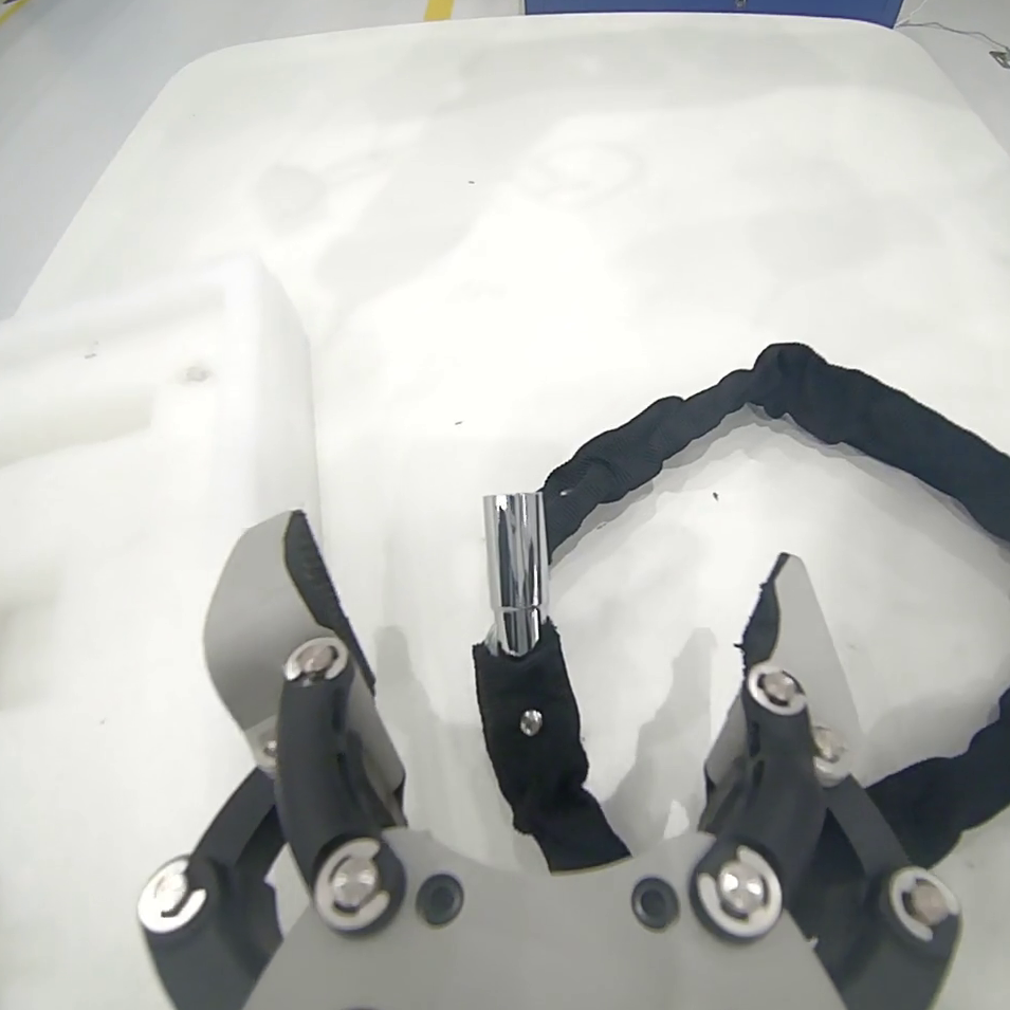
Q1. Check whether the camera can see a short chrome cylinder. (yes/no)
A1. Yes

